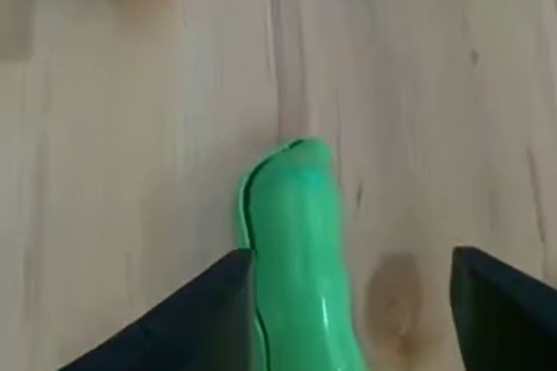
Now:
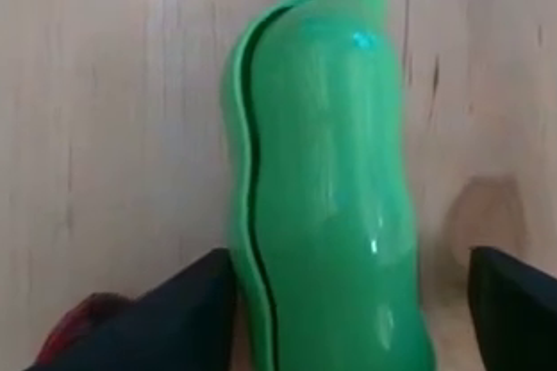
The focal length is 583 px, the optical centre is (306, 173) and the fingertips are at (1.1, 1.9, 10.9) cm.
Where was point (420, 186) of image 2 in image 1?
[352, 265]
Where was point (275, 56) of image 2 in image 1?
[264, 187]
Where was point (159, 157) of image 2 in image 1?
[187, 258]
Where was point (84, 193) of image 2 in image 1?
[139, 282]
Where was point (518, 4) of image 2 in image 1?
[409, 146]
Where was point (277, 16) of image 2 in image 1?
[265, 164]
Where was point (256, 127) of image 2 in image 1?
[252, 231]
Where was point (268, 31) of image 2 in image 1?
[259, 172]
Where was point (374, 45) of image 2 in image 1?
[321, 179]
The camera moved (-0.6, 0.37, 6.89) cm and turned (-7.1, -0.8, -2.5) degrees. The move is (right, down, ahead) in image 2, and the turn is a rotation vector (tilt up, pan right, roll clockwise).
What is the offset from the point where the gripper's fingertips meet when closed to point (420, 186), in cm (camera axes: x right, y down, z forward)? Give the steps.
In image 1: (352, 265)
Lens distortion: small
With the camera's turn undone = (352, 265) rotated by (7.1, 0.8, 2.5) degrees = (357, 194)
Disparity in x = 357 − 420 = -63 px
Pixels from centre = 357 − 306 = 51 px
Depth = (focal length × move right − pixels from centre × move ahead) / disparity = (583 × (-0.6) − 51 × 6.89) / (-63) = (-349.8 − 351.39) / (-63) = -701.19 / (-63) = 11.1 cm
Right of the camera = (x − centre x) × depth / focal length = (420 − 306) × 11.1 / 583 = 2.2 cm
Down from the camera = (y − centre y) × depth / focal length = (186 − 173) × 11.1 / 583 = 0.2 cm
Offset = (right, down, depth) − fingertips = (2.2, 0.2, 11.1) − (1.1, 1.9, 10.9) = (1.1, -1.7, 0.2) cm
Between the fingers? maybe
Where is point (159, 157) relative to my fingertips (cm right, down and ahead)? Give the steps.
In image 1: (187, 258)
Lens distortion: small
With the camera's turn undone = (187, 258) rotated by (7.1, 0.8, 2.5) degrees = (195, 180)
Disparity in x = 195 − 159 = 36 px
Pixels from centre = 195 − 306 = -111 px
Depth = (focal length × move right − pixels from centre × move ahead) / disparity = (583 × (-0.6) − (-111) × 6.89) / 36 = (-349.8 − (-764.79)) / 36 = 414.99 / 36 = 11.5 cm
Right of the camera = (x − centre x) × depth / focal length = (159 − 306) × 11.5 / 583 = -2.9 cm
Down from the camera = (y − centre y) × depth / focal length = (157 − 173) × 11.5 / 583 = -0.3 cm
Offset = (right, down, depth) − fingertips = (-2.9, -0.3, 11.5) − (1.1, 1.9, 10.9) = (-4.0, -2.2, 0.6) cm
Between the fingers? no
